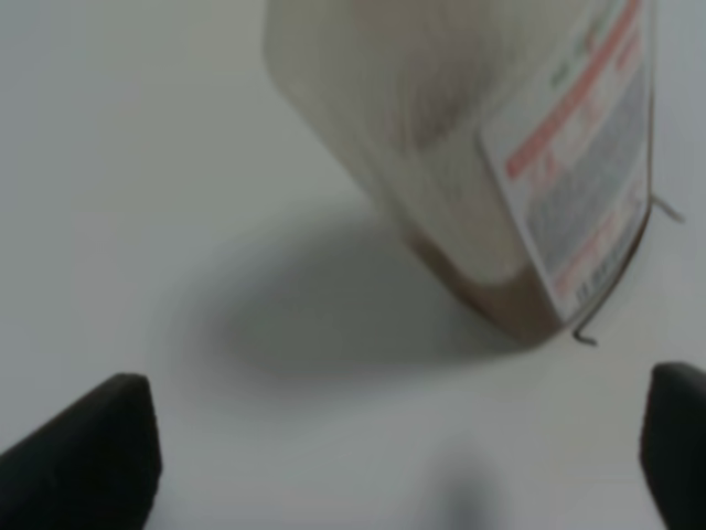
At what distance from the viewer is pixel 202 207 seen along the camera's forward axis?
21.8cm

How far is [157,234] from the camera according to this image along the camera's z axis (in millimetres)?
220

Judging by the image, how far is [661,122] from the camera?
17.3 centimetres

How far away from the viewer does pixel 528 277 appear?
13.0 cm

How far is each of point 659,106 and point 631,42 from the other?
0.079 meters

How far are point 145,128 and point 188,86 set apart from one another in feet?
0.071

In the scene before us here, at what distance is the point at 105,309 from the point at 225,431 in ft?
0.207

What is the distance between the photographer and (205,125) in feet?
0.762

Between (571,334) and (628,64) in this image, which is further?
(571,334)

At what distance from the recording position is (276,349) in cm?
18.7

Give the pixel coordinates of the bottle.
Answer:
(485, 166)

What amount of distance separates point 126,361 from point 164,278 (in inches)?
1.09

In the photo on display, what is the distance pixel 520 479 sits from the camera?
0.152 metres

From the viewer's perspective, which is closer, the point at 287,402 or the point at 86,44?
the point at 287,402

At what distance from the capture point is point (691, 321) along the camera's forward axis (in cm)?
15.2

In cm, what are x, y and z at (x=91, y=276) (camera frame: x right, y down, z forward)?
(-8.6, 0.5, 22.4)

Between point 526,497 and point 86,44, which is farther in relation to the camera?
point 86,44

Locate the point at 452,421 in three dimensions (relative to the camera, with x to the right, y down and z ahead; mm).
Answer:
(24, 39, 162)
